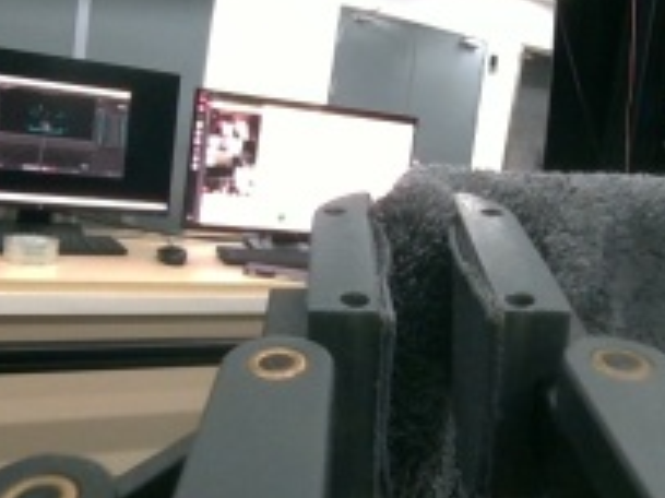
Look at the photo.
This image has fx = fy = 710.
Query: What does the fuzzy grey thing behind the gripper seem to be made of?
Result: Soft, fluffy fabric
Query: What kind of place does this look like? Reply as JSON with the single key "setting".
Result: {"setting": "office or lab"}
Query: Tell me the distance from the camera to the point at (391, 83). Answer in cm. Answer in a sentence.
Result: The distance from the camera to the point at (391, 83) is 498.5 cm.
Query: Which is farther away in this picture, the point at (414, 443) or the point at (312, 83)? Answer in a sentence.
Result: As for the point at (414, 443) and the point at (312, 83), the farther away is the point at (312, 83).
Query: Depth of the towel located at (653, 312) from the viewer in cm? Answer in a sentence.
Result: Seen from the camera, the towel located at (653, 312) lies at a depth of 14.9 cm.
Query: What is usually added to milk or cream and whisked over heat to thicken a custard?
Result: Eggs or egg yolks
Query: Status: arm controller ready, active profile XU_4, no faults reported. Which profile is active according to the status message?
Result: The active profile is XU_4.
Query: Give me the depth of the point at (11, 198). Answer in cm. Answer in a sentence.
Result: The point at (11, 198) has a depth from the camera of 163.5 cm.
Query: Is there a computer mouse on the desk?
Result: Yes, a dark one.
